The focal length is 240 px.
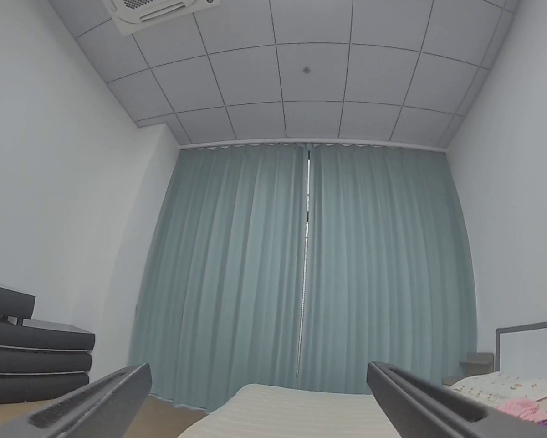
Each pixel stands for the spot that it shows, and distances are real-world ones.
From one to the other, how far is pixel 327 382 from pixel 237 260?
1343 millimetres

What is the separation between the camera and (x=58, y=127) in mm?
1536

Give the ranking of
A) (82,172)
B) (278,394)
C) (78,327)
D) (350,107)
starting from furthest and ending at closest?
1. (350,107)
2. (82,172)
3. (78,327)
4. (278,394)

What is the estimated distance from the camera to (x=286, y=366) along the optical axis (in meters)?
1.702

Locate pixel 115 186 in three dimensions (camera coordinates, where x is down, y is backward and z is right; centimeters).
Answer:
(-40.0, -224.4, -168.7)

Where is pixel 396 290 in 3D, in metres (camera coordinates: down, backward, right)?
(0.599, -1.898, 1.103)

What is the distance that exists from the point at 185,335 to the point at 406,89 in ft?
10.159

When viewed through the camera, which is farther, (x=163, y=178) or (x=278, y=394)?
(x=163, y=178)

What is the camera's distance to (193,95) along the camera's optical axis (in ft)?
7.503

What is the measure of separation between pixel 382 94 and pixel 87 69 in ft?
9.444

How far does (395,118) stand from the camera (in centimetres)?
231.1

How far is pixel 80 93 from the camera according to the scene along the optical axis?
1729 mm

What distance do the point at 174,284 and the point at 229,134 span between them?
1840 millimetres

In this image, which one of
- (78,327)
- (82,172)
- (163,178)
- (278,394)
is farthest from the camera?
(163,178)

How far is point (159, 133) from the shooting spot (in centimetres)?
255.6

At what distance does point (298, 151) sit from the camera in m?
2.738

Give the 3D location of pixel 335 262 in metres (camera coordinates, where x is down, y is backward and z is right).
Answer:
(0.381, -2.078, 0.567)

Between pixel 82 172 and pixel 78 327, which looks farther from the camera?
pixel 82 172

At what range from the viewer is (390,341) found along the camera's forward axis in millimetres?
1706

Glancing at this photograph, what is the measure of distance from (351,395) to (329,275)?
1.012 meters

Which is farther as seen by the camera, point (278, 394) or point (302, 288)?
point (302, 288)

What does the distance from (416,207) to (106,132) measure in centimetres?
332.7

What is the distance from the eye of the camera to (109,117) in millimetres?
2160
